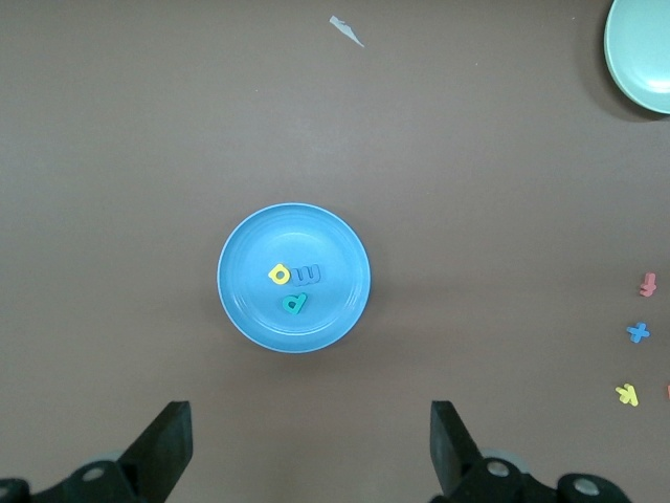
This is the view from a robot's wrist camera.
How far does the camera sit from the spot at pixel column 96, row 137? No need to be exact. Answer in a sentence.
The distance between the lens and the spot at pixel column 96, row 137 is 514 mm.
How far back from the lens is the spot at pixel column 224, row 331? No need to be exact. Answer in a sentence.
Along the camera's viewing axis, the spot at pixel column 224, row 331 is 553 mm out.
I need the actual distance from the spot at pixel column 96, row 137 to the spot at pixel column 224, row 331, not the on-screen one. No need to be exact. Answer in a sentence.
The real-world distance between the spot at pixel column 96, row 137 and the spot at pixel column 224, row 331 is approximately 299 mm.
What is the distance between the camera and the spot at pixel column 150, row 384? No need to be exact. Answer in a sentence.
The camera sees the spot at pixel column 150, row 384 at a depth of 558 mm.
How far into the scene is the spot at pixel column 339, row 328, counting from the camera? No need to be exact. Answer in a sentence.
In this image, the depth of the spot at pixel column 339, row 328 is roughly 540 mm.
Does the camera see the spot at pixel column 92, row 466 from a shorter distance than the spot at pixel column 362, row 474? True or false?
True
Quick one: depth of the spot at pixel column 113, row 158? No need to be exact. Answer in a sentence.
The z-distance from the camera to the spot at pixel column 113, row 158 is 518 mm.
